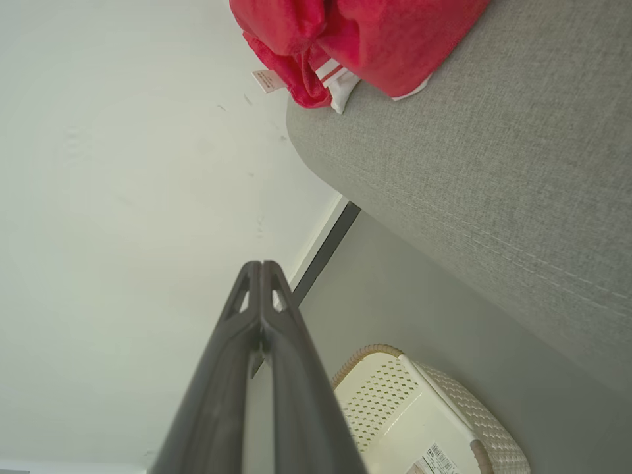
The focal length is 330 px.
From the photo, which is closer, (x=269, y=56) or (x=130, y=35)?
(x=269, y=56)

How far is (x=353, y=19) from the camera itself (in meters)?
0.20

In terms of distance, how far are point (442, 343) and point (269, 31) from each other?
0.48m

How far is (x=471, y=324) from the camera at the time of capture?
490 mm

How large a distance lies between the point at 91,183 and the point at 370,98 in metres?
0.51

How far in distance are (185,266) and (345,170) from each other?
48.3 cm

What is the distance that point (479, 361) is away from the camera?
1.522 ft

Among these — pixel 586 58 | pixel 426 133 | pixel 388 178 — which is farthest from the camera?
pixel 388 178

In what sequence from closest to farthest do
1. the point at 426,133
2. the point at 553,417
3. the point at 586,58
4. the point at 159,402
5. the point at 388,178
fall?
the point at 586,58 < the point at 426,133 < the point at 388,178 < the point at 553,417 < the point at 159,402

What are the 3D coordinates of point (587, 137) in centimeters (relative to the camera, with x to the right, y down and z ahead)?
(10.9, -4.0, 14.1)

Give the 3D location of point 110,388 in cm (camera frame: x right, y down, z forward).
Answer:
(-54.0, 39.7, 74.1)

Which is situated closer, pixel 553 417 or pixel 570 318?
pixel 570 318

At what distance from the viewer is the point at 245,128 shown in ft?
1.92

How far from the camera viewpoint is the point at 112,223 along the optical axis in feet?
1.87

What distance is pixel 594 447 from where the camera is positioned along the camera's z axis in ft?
1.12

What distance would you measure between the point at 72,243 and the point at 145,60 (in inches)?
14.25

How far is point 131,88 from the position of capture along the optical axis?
0.49m

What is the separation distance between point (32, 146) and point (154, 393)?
672 millimetres

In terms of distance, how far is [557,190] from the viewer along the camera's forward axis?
0.492 ft

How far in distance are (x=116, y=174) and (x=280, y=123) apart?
31.1 centimetres

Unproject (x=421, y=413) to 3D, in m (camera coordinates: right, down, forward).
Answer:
(0.167, 0.280, 0.503)

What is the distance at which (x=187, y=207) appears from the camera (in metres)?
0.61

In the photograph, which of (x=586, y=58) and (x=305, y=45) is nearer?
(x=586, y=58)
